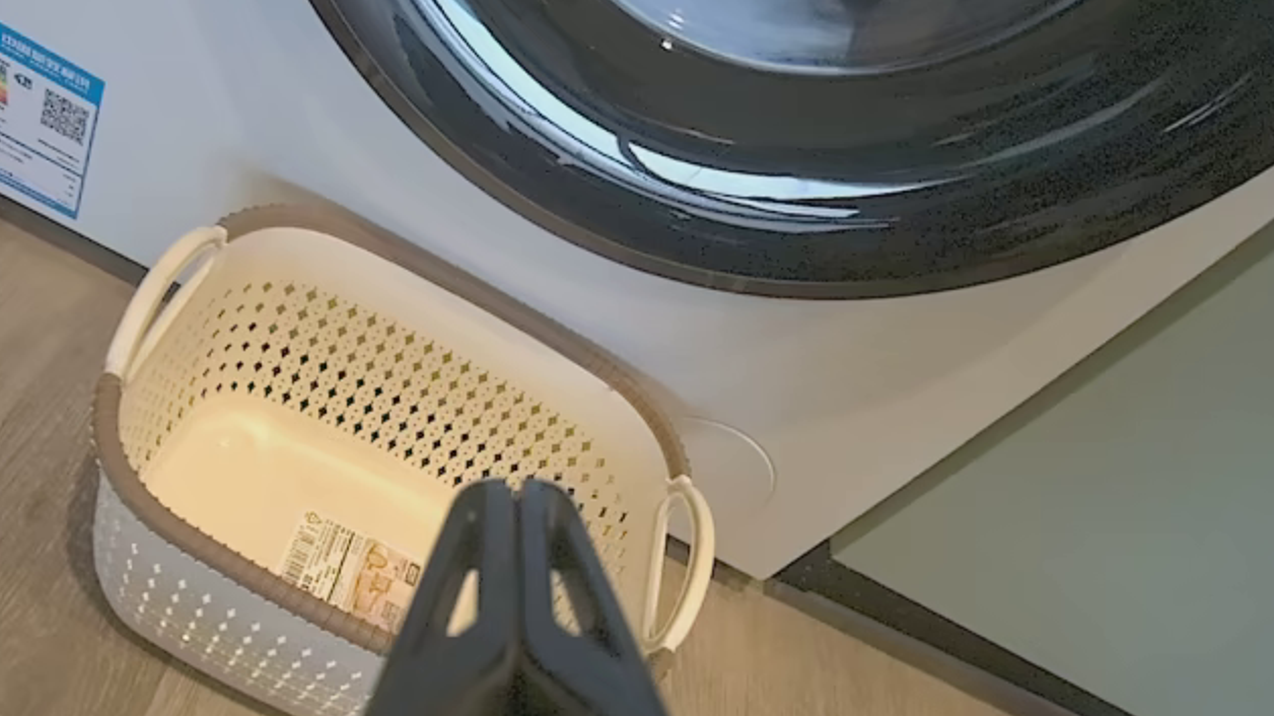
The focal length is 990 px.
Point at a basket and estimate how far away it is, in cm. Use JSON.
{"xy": [319, 390], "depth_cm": 60.9}
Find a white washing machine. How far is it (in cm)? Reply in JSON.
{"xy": [822, 1], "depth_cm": 41.7}
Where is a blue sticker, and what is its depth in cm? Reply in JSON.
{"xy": [39, 92], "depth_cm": 54.2}
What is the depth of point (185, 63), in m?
0.506
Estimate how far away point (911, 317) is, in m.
0.516
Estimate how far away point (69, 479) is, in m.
0.536
